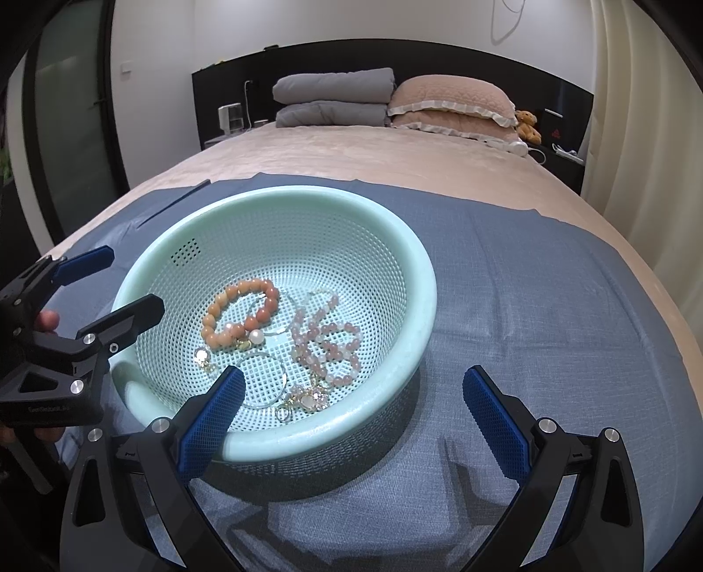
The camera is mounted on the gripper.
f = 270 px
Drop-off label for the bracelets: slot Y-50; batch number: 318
Tell me by how much the bed located at (374, 154) is farther from the camera than the point at (132, 386).
Answer: It's 52.4 centimetres deeper.
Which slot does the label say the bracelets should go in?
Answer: Slot Y-50
What's the distance from my viewpoint to the basket located at (422, 282)?
Answer: Approximately 14.1 centimetres.
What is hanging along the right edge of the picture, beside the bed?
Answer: It is a cream-coloured curtain.
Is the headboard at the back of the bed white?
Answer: No, the headboard is black or very dark.
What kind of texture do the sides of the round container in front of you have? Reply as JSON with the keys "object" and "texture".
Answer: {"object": "round container", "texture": "perforated with many small holes"}
From where this photo was taken, how far away is the cloth located at (549, 308)?
Answer: Approximately 21.9 centimetres.
